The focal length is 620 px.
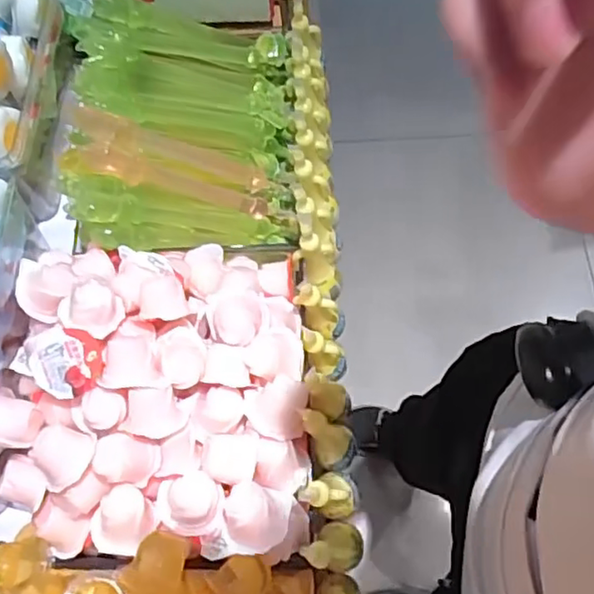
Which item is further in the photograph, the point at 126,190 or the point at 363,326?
the point at 363,326

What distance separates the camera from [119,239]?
64.0 cm

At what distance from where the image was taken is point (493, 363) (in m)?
0.68

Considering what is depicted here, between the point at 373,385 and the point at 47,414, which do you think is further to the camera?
the point at 373,385

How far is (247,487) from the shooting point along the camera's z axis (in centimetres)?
53.7

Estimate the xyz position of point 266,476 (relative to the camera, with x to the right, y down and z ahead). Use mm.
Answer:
(-27, 157, 559)

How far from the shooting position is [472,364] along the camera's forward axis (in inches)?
30.24

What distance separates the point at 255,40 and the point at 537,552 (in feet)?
2.05

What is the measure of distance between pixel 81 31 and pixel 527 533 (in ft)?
2.16

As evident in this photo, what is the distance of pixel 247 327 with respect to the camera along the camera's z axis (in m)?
0.58

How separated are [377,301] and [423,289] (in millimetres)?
122

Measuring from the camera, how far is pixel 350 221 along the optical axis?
1.69 meters

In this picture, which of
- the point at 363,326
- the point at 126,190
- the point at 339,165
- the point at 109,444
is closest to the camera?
the point at 109,444

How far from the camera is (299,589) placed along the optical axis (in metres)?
0.54

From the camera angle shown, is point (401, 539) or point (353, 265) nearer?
point (401, 539)

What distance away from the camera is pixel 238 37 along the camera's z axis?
0.77 meters

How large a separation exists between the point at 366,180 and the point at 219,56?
1047mm

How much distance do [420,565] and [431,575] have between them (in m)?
0.03

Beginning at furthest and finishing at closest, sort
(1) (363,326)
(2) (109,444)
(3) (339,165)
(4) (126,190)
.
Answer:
(3) (339,165) → (1) (363,326) → (4) (126,190) → (2) (109,444)

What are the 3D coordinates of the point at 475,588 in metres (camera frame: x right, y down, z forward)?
(0.145, 0.237, 0.534)

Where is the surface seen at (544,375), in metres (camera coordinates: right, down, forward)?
(0.195, 0.061, 0.510)

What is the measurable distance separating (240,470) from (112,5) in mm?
529

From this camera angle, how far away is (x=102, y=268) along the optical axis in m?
0.62
